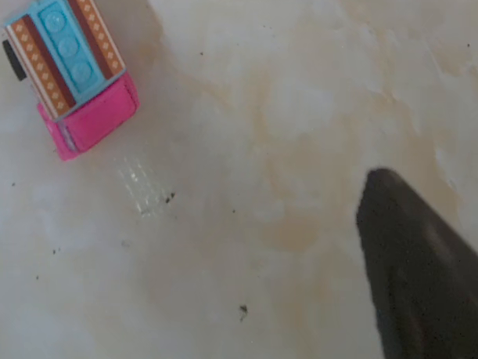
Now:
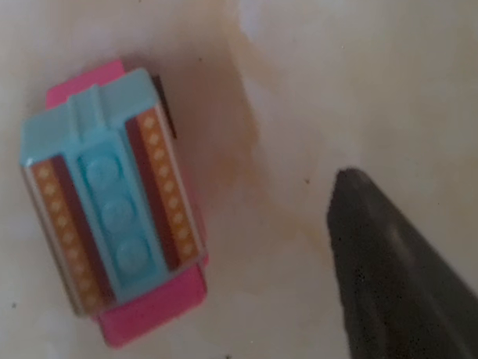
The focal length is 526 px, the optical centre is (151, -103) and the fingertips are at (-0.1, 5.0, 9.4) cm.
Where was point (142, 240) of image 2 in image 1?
[86, 62]
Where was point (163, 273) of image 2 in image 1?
[102, 81]
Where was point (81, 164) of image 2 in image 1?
[41, 17]
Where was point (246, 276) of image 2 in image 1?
[172, 129]
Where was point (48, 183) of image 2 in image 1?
[22, 33]
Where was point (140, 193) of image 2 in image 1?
[80, 32]
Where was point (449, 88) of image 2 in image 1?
out of view
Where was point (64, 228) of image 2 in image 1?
[37, 61]
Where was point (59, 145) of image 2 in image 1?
[26, 10]
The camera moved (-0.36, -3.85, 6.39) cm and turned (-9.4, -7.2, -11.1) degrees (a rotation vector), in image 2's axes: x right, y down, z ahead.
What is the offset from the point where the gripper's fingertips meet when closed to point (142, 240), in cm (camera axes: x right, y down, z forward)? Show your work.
Match in image 1: (86, 62)
Lens distortion: small
Corrected for the turn = (86, 62) rotated by (9.4, 7.2, 11.1) degrees = (132, -38)
Shift in y = -38 - 240 = -278 px
Pixels from centre = -38 - (-103) = 65 px
Depth = (focal length * move down - pixels from centre * move ahead) / shift = (526 * (-3.85) - 65 * 6.39) / (-278) = (-2025.1 - 415.35) / (-278) = -2440.45 / (-278) = 8.8 cm
Right of the camera ≈ -0.2 cm
Down from the camera ≈ 5.4 cm
From the fingertips = (right, down, depth) - fingertips = (-0.2, 5.4, 8.8) - (-0.1, 5.0, 9.4) = (-0.1, 0.4, -0.6) cm
Would closing now pinch that exact spot? yes
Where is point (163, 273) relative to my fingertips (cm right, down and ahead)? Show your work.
Match in image 1: (102, 81)
Lens distortion: small
Corrected for the turn = (102, 81) rotated by (9.4, 7.2, 11.1) degrees = (144, -18)
Shift in y = -18 - 273 = -291 px
Pixels from centre = -18 - (-103) = 85 px
Depth = (focal length * move down - pixels from centre * move ahead) / shift = (526 * (-3.85) - 85 * 6.39) / (-291) = (-2025.1 - 543.15) / (-291) = -2568.25 / (-291) = 8.8 cm
Right of the camera ≈ 0.2 cm
Down from the camera ≈ 5.9 cm
From the fingertips = (right, down, depth) - fingertips = (0.2, 5.9, 8.8) - (-0.1, 5.0, 9.4) = (0.3, 0.9, -0.6) cm
Would closing now pinch that exact spot? yes
